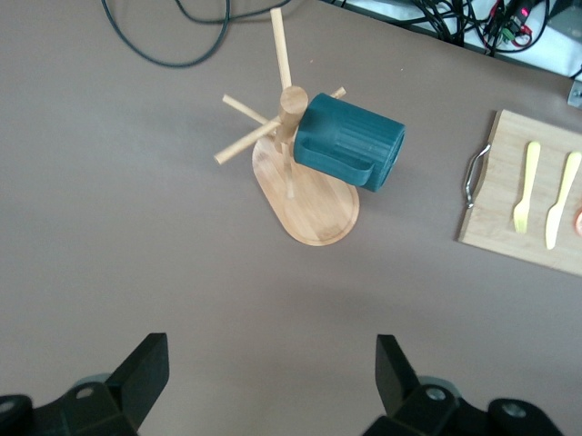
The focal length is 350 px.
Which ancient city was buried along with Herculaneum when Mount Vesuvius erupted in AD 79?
Pompeii was buried by the eruption of Mount Vesuvius in AD 79.

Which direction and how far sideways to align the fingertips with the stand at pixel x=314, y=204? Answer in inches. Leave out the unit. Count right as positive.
1.7

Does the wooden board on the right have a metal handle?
Yes, there is a metal handle on the left edge of the board.

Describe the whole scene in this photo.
A teal mug is at a wooden stand with several pegs on a plain greyish-brown surface. To the right is a wooden board holding a pale yellow fork and knife, and dark cables can be seen along the top. Two black gripper fingers reach in from the bottom corners.

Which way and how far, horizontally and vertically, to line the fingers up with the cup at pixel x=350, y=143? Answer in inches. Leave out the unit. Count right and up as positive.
2.6, 4.8

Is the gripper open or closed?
The gripper is open, with its two black fingers spread well apart.

